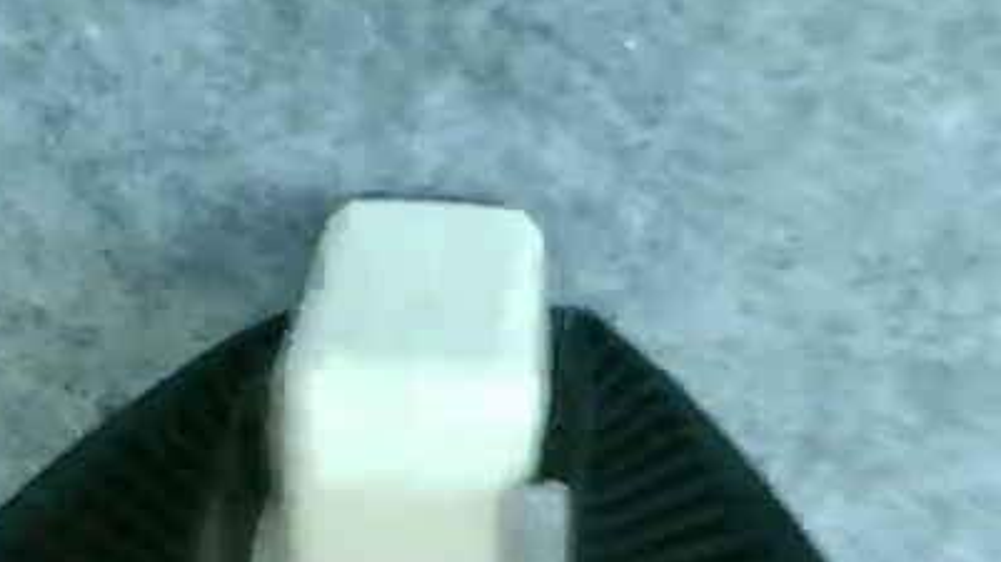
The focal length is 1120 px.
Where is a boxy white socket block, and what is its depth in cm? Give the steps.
Position in the image: (410, 398)
Opposite edges: (278, 464), (532, 464)
Size in pixels = 532 - 278 = 254 px
Real size ≈ 2.5 cm
Distance from the camera = focal length · real size / size in pixels = 1120 · 2.5 / 254 = 11.0 cm
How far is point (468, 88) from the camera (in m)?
0.129
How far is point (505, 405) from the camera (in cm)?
10.7
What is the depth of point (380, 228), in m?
0.127
